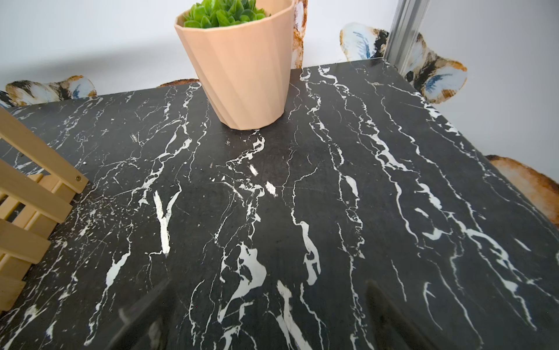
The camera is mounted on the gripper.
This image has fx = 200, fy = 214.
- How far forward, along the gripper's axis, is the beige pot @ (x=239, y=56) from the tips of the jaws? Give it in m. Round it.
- 0.16 m
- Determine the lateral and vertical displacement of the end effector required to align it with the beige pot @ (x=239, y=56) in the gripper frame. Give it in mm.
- Left by 34 mm / up by 101 mm
